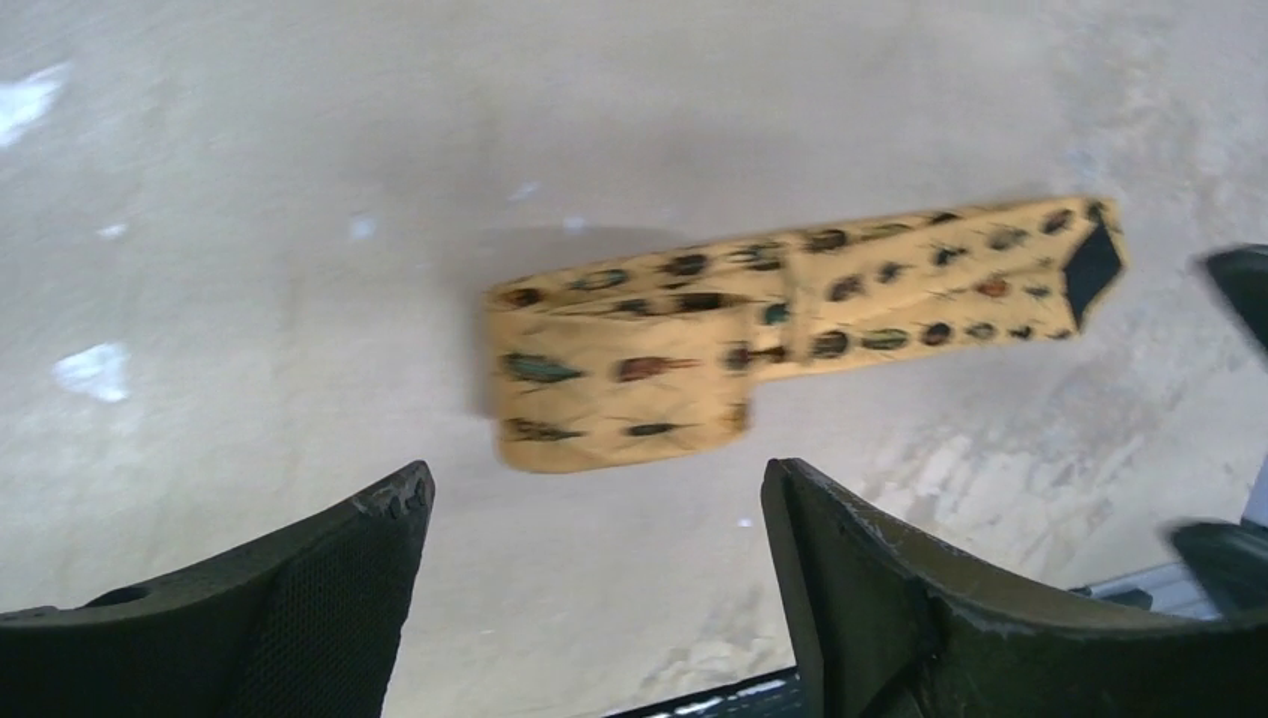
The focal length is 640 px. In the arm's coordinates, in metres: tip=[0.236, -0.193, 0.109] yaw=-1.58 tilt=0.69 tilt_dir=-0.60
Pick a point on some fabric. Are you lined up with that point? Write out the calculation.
Fabric: at (636, 343)
Spot straight below the gripper: (540, 401)
Offset right in the picture ≈ 0.029 m
Offset up in the picture ≈ 0.017 m
Picture right, in the arm's axes = (cos(yaw), sin(yaw)) = (cos(-1.58), sin(-1.58)) = (-0.009, -1.000)
Picture up, in the arm's axes = (-sin(yaw), cos(yaw)) = (1.000, -0.009)
Move = offset right × picture right + offset up × picture up = 0.029 × (-0.009, -1.000) + 0.017 × (1.000, -0.009) = (0.017, -0.029) m
New position = tip + move = (0.236, -0.193) + (0.017, -0.029) = (0.253, -0.222) m
Distance to move = √(0.017² + (-0.029)²) = 0.034 m
Lined up (within 0.02 m)? 0.034 ≥ 0.02, so no
